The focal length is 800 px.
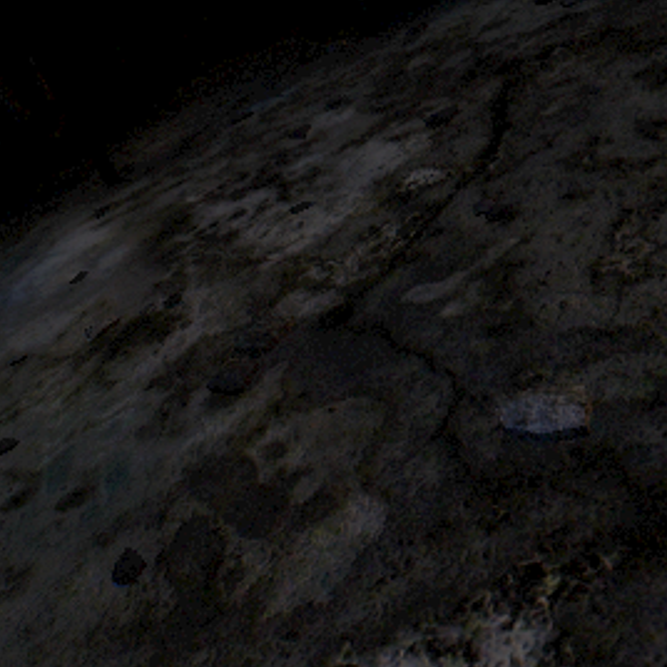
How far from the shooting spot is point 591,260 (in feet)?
7.59

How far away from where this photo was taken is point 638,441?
1.75 meters

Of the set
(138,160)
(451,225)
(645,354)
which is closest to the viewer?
(645,354)

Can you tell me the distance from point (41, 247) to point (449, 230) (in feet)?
10.8

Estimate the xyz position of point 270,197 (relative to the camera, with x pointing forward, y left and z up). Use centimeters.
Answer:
(390, 32, 68)

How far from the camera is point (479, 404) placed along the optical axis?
6.65 feet

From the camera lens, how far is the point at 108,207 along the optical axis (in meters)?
5.07

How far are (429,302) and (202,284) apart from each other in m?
1.21

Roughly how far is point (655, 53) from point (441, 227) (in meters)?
1.28

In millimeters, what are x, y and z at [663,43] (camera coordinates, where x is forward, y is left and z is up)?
(3344, -1343, 1212)

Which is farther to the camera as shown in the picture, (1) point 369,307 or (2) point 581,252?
(1) point 369,307

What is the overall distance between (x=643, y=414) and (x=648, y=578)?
390 millimetres

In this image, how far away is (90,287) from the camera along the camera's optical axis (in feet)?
13.0

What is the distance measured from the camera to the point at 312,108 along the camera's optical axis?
16.3 feet

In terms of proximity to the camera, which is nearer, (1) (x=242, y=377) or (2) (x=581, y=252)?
(2) (x=581, y=252)

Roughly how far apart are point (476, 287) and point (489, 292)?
0.06m

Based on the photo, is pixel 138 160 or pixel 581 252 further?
pixel 138 160

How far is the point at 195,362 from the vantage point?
2.81 meters

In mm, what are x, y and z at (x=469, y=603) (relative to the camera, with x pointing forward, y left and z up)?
(1606, -227, -463)

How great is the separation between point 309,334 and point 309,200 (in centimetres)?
117

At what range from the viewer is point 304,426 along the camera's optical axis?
88.2 inches

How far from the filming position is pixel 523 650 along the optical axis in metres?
1.49

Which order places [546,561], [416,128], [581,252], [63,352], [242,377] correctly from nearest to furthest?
1. [546,561]
2. [581,252]
3. [242,377]
4. [63,352]
5. [416,128]
